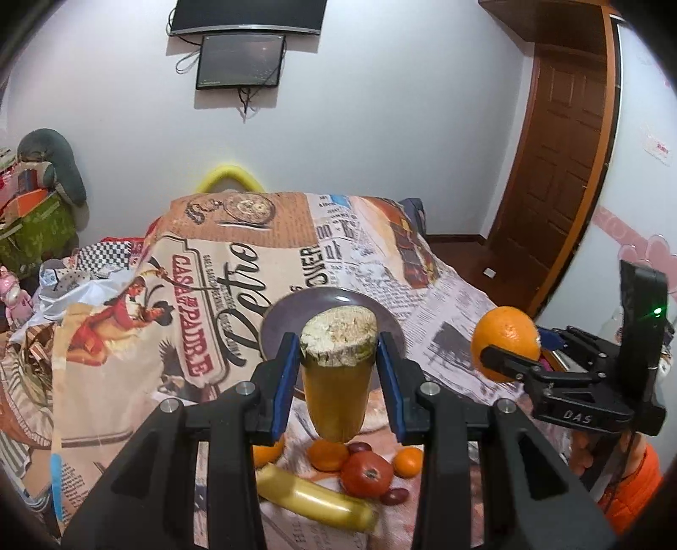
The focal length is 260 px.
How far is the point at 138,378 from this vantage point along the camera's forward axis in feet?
0.745

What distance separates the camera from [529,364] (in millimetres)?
136

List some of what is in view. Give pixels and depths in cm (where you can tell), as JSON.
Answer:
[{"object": "wooden door", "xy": [559, 160]}, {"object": "dark purple plate", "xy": [287, 316], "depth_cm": 36.0}, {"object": "newspaper-print cloth", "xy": [190, 304], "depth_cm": 35.5}, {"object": "tomato", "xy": [366, 473], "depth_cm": 17.3}]

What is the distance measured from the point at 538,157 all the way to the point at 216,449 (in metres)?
2.308

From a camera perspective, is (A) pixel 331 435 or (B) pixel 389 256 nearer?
(A) pixel 331 435

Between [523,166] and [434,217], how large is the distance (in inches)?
36.53

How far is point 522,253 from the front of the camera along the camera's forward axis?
68.20 inches

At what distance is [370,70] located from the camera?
42.55 inches

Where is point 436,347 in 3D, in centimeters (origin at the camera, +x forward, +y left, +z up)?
(36.6, -14.7, -11.4)

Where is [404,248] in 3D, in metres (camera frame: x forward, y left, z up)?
(0.584, -0.150, 0.056)

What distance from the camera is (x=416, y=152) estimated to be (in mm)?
1483

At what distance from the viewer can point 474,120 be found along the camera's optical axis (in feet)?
4.747

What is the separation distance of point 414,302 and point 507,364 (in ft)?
0.979

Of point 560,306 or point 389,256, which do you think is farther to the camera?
point 560,306

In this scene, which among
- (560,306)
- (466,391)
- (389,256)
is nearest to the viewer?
(466,391)

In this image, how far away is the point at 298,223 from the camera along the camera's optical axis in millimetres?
598

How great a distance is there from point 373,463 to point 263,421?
18.0 cm

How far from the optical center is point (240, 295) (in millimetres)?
394
